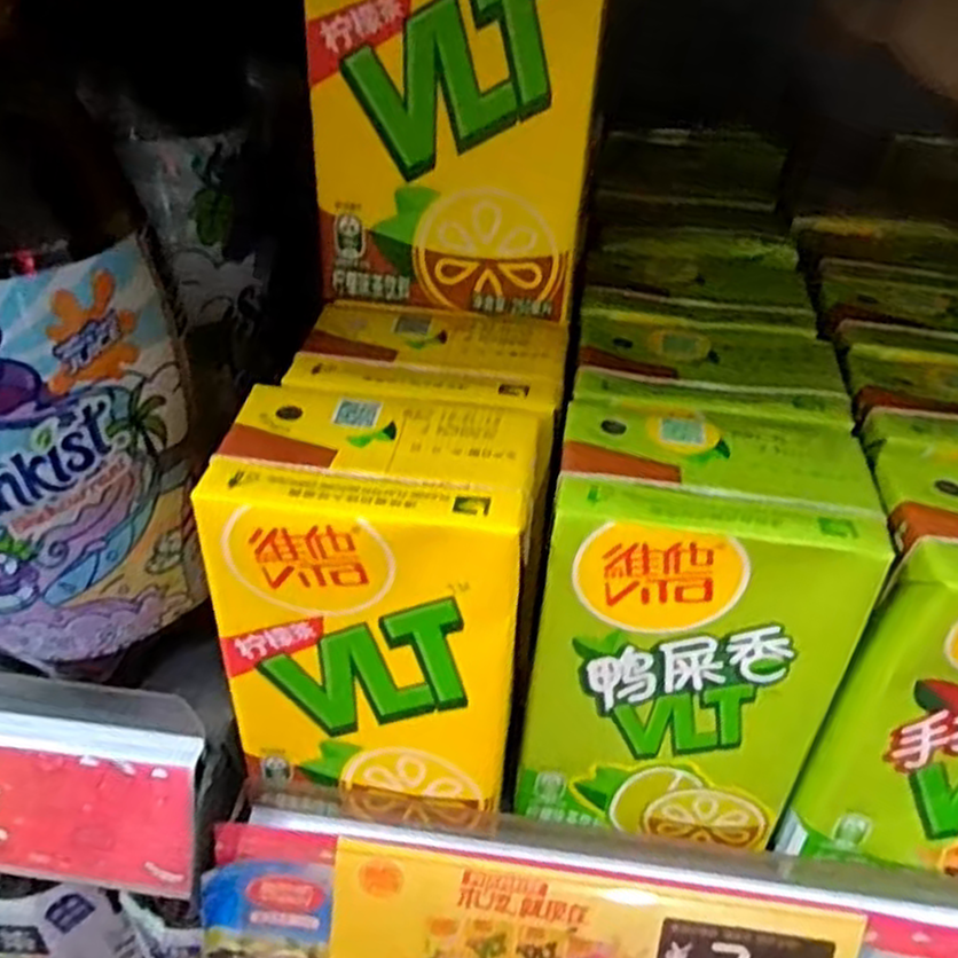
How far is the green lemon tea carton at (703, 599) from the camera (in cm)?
20.5
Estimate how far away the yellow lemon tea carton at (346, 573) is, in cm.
20.6
